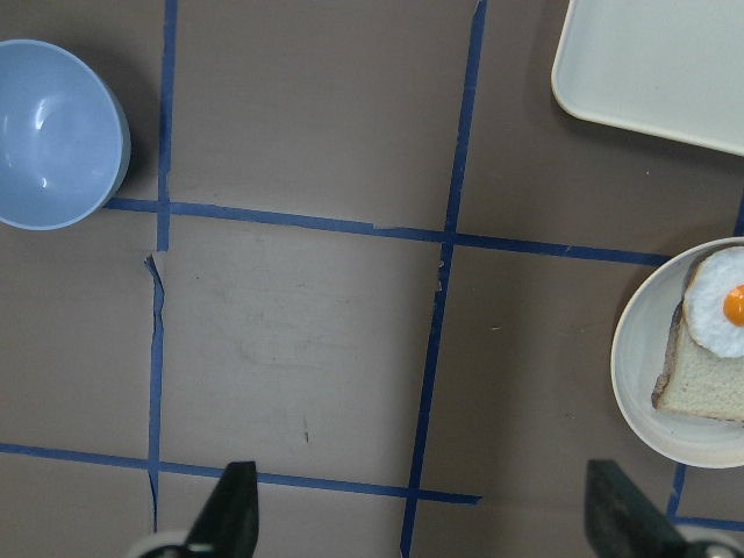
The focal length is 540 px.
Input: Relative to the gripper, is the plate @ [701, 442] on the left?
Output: No.
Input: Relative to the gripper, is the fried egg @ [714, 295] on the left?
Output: No.
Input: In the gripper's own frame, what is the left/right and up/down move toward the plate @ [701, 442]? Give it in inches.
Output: Right: 10.9 in, then down: 4.7 in.
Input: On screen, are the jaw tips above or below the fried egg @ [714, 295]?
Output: Below.
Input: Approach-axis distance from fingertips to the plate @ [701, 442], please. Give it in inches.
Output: 11.9 in.
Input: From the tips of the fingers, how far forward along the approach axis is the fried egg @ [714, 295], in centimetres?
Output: 27.3 cm.
